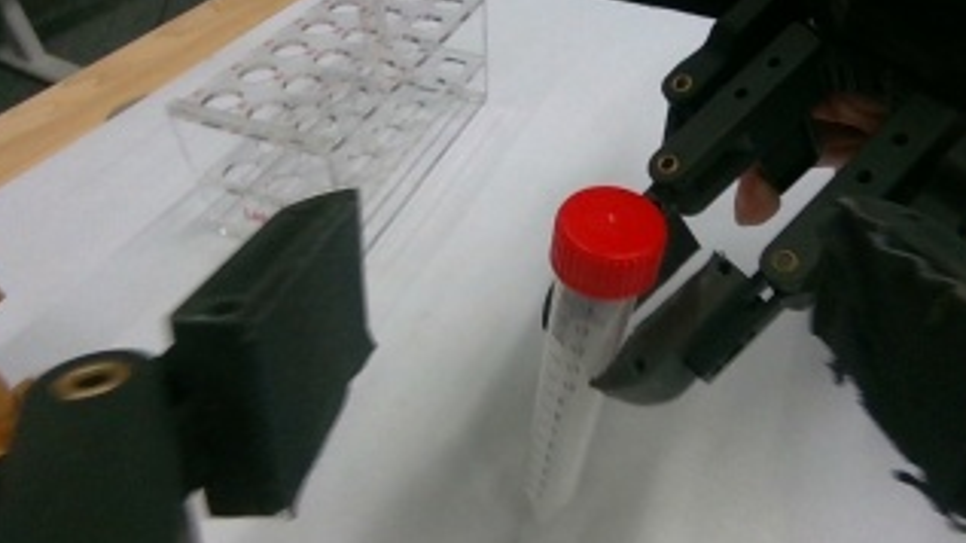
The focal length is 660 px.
1. Let's figure out how wide the red cap at [607, 233] is. Reply in plain English.
21 millimeters
